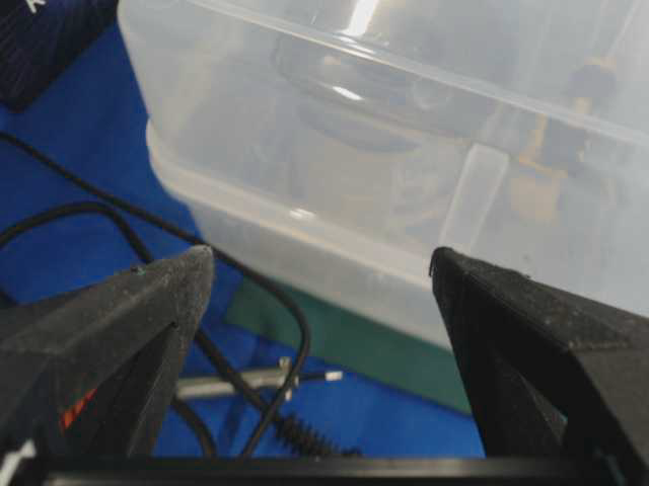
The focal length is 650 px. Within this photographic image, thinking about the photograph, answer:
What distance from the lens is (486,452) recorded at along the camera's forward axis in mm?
128

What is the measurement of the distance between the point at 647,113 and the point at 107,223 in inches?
10.11

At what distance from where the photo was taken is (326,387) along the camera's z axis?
26.4 cm

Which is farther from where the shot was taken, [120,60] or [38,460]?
[120,60]

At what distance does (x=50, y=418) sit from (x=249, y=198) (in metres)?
0.133

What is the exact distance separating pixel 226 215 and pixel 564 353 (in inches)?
5.78

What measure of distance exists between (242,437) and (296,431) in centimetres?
2.4

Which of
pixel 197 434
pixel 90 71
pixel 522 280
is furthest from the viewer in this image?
pixel 90 71

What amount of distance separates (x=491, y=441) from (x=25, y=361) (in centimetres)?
8.6

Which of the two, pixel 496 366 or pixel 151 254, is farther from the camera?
pixel 151 254

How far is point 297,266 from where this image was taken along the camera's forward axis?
24.6 centimetres

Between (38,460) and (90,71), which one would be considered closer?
(38,460)

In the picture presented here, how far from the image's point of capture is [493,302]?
12.1 centimetres

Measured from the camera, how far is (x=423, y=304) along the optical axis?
8.92 inches

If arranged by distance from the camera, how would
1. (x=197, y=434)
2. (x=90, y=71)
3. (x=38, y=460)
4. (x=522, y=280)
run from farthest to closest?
(x=90, y=71) → (x=197, y=434) → (x=522, y=280) → (x=38, y=460)

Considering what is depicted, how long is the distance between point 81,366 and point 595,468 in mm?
73

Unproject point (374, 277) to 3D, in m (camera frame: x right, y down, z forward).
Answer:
(0.021, 0.013, 0.218)

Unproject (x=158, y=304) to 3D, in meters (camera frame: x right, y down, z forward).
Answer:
(-0.030, 0.013, 0.127)

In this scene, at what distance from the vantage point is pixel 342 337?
10.71 inches

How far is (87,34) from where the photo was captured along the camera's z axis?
34.2 centimetres

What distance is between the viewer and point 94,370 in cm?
10.1

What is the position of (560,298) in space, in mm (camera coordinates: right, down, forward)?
(45, 11, 118)

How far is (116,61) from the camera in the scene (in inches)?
13.52
